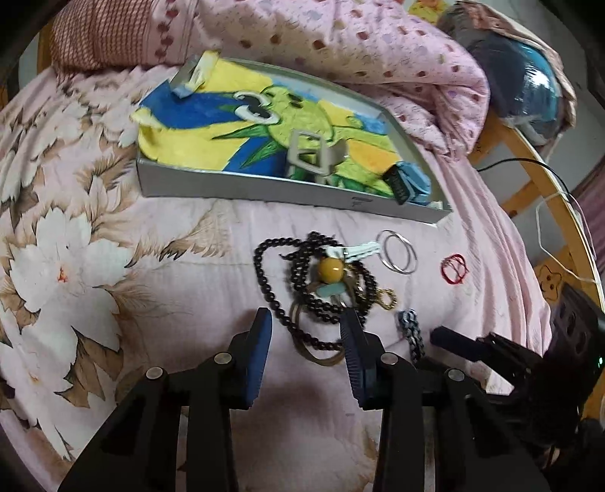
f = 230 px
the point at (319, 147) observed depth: 7.6in
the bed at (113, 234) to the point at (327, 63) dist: 14.5in
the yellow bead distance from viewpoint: 6.1in
